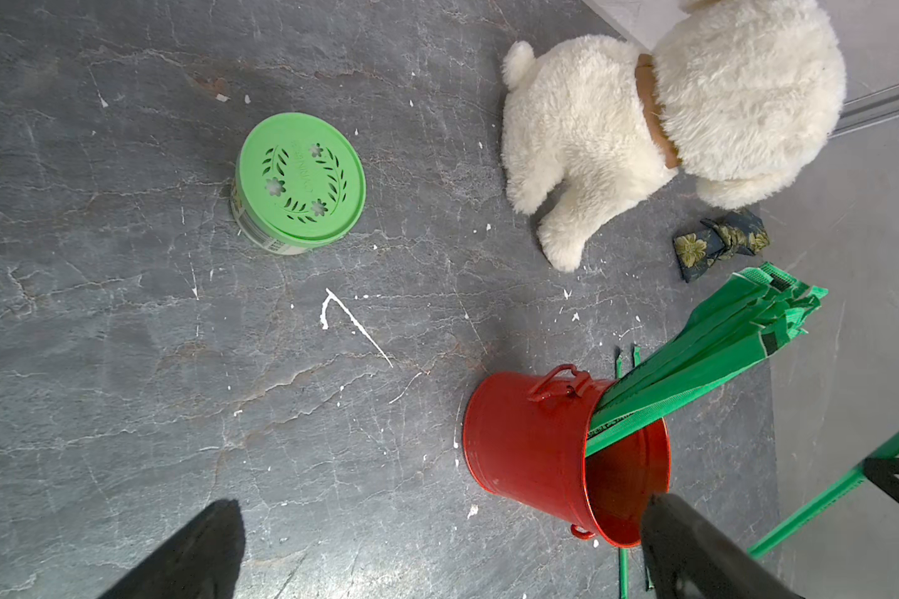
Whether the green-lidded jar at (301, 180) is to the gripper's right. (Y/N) N
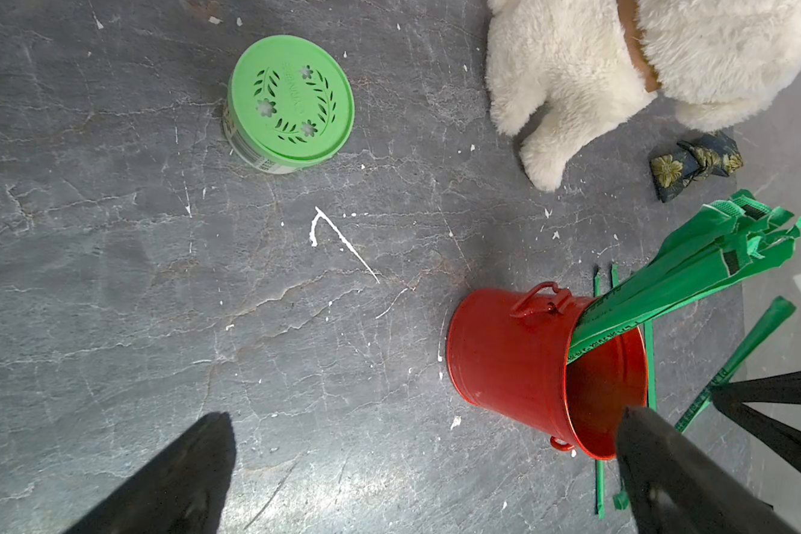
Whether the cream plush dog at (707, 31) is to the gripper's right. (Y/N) Y
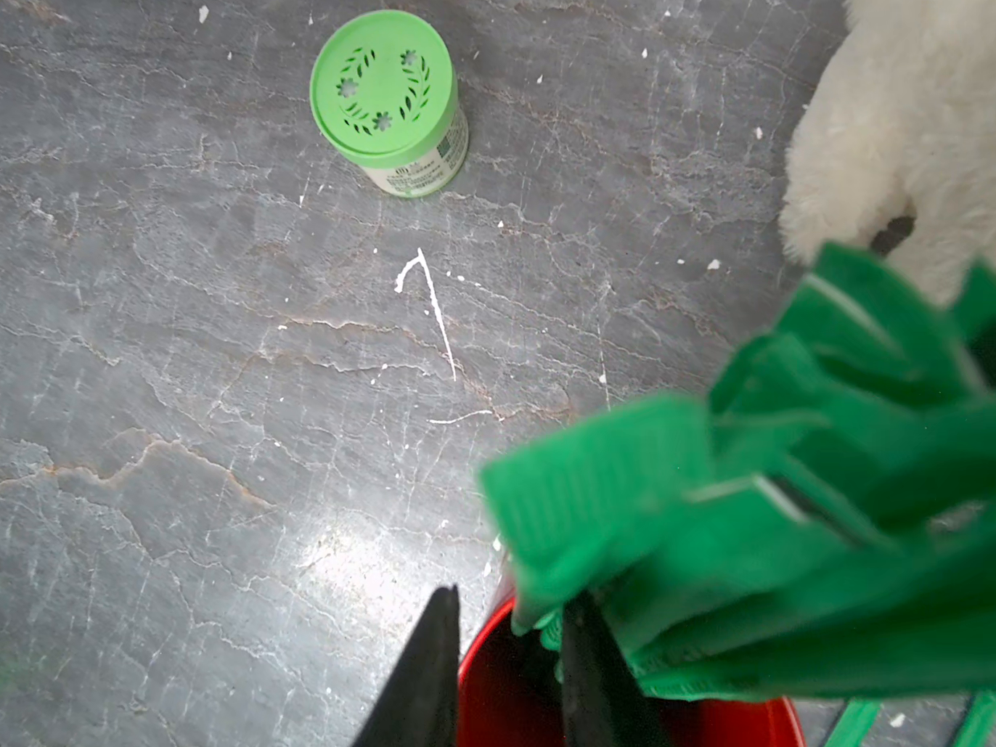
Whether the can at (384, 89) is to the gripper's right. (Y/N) N
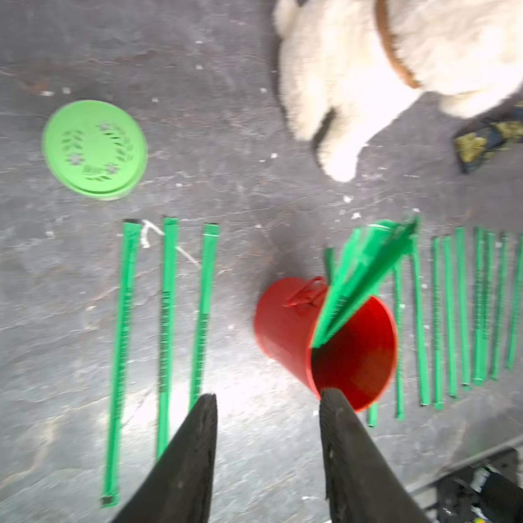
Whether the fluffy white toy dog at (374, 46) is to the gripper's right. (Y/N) Y
